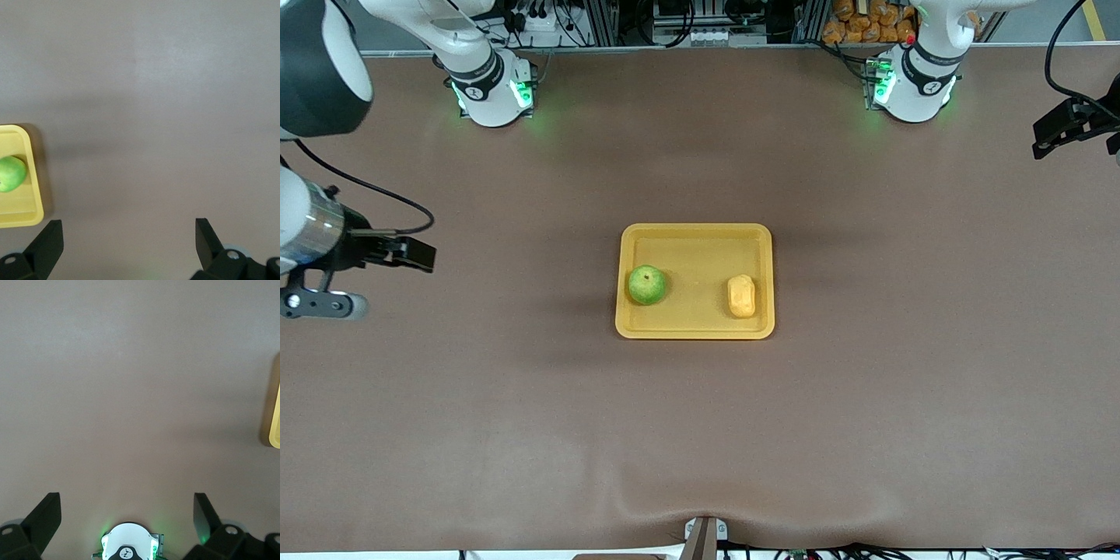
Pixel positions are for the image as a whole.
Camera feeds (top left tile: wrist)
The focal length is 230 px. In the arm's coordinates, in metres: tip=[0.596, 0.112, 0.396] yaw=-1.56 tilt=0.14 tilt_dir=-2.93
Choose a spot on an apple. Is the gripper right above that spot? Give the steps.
Apple: pixel (6, 172)
Where the gripper would land: (133, 124)
Offset right in the picture ~ -0.281 m
Offset up in the picture ~ -0.090 m
Picture right, in the arm's axes = (cos(yaw), sin(yaw)) = (cos(-1.56), sin(-1.56)) = (0.011, -1.000)
Picture up, in the arm's axes = (-sin(yaw), cos(yaw)) = (1.000, 0.011)
Move = offset right * picture right + offset up * picture up = -0.281 * (0.011, -1.000) + (-0.090) * (1.000, 0.011) = (-0.093, 0.280) m
Target = tip + move = (0.596, 0.112) + (-0.093, 0.280) = (0.503, 0.392) m
Length of the move = sqrt((-0.093)**2 + 0.280**2) = 0.295 m
Lined up (within 0.02 m)? 0.295 >= 0.02, so no
